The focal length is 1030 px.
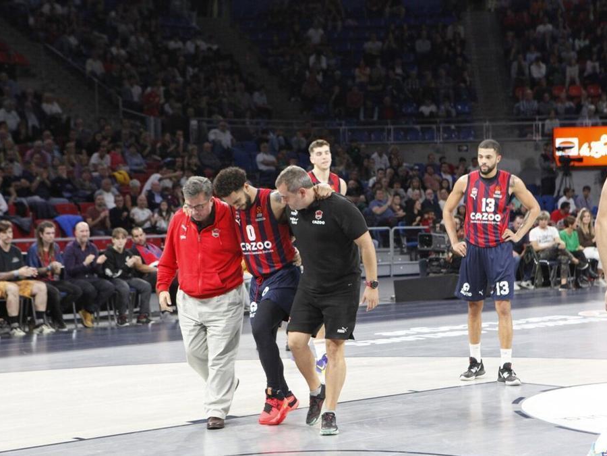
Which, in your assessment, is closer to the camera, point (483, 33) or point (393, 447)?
point (393, 447)

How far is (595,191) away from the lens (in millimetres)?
24257

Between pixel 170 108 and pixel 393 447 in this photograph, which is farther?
pixel 170 108

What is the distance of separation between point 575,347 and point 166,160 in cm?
1171

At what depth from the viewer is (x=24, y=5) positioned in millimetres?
24462

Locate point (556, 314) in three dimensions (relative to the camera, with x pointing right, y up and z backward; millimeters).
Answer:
(3458, -1179, -14042)

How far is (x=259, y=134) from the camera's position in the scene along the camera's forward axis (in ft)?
78.3

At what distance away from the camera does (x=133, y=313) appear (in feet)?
47.5

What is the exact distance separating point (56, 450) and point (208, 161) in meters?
15.2

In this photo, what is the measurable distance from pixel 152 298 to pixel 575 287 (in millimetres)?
7869

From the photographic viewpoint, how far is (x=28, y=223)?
15545 millimetres

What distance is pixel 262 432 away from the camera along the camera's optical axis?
6571mm

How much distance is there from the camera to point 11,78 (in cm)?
2191

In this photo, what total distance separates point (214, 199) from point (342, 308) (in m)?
1.26

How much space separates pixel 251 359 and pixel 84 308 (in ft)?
13.6

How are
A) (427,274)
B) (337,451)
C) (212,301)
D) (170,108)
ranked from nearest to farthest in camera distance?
(337,451) → (212,301) → (427,274) → (170,108)

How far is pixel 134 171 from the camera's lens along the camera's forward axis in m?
20.1

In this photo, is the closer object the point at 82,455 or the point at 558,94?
the point at 82,455

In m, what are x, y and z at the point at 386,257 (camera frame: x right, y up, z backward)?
(1.52, -0.54, -18.75)

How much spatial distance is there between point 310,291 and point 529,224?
114 inches

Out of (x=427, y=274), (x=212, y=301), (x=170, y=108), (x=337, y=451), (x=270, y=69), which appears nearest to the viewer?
(x=337, y=451)

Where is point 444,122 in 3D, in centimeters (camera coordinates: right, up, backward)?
(353, 263, -2570)

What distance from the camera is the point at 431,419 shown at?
6.83 metres
